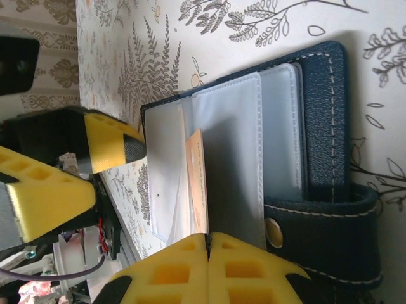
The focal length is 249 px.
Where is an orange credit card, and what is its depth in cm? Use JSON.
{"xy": [197, 183], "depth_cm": 10.2}
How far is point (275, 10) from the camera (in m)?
0.090
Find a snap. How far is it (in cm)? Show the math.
Pixel: (275, 232)
Opposite edges: (273, 218), (275, 246)
Size in pixels = sqrt((275 - 273)**2 + (246 - 218)**2) = 28 px
Actual size ~ 1.0 cm
Distance from the camera = focal length * actual size / size in pixels = 249 * 1.0 / 28 = 8.9 cm
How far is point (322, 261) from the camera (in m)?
0.071
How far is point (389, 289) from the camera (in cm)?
6.7
